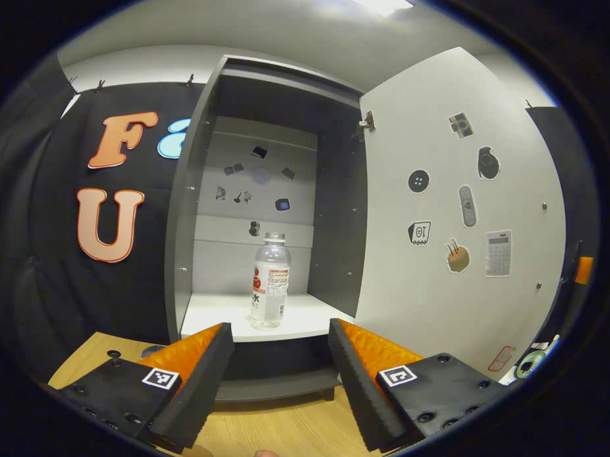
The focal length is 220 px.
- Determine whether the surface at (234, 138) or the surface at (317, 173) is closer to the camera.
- the surface at (234, 138)
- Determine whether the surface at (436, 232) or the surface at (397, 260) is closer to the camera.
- the surface at (436, 232)
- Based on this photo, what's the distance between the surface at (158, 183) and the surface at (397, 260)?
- ~72.4 cm
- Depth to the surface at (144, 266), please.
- ~54.3 cm
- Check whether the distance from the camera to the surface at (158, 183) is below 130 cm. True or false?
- true
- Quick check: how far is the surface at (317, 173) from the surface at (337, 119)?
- ~22.7 cm
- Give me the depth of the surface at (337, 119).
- ~54.8 cm
